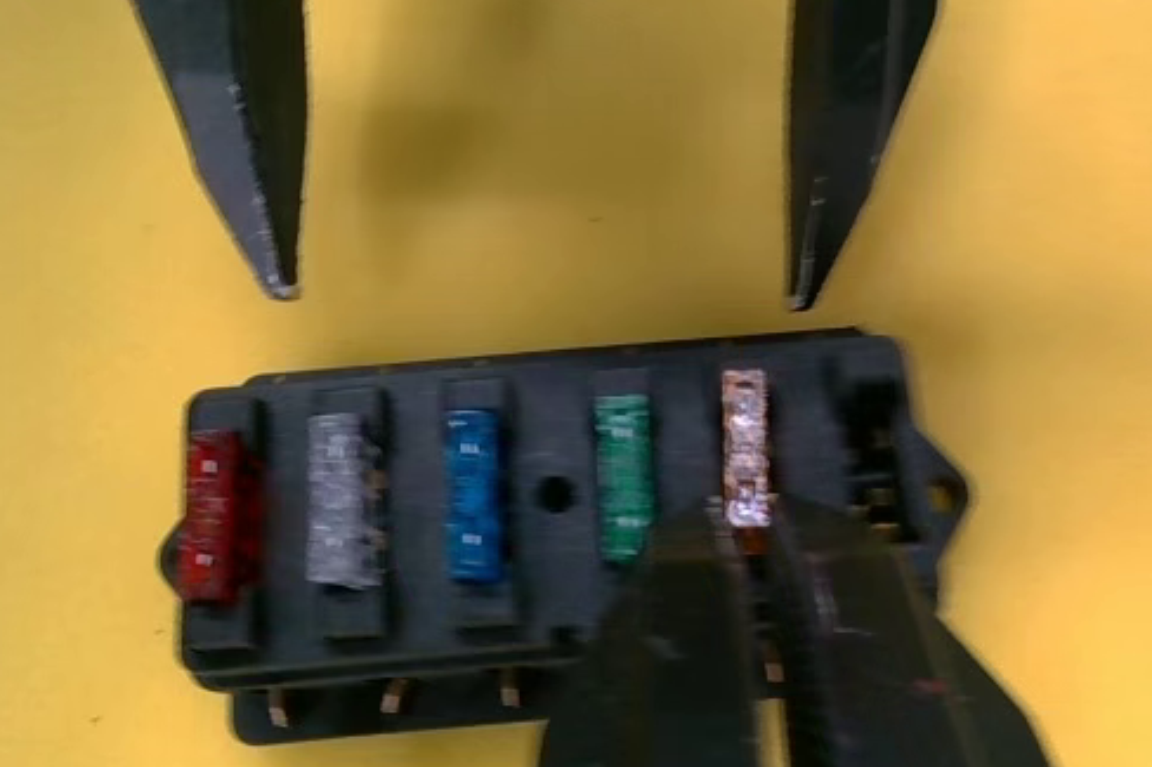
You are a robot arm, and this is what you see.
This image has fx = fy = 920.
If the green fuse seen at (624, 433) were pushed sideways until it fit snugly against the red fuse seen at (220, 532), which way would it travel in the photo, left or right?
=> Left
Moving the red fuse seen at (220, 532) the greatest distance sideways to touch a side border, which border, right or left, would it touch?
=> Right
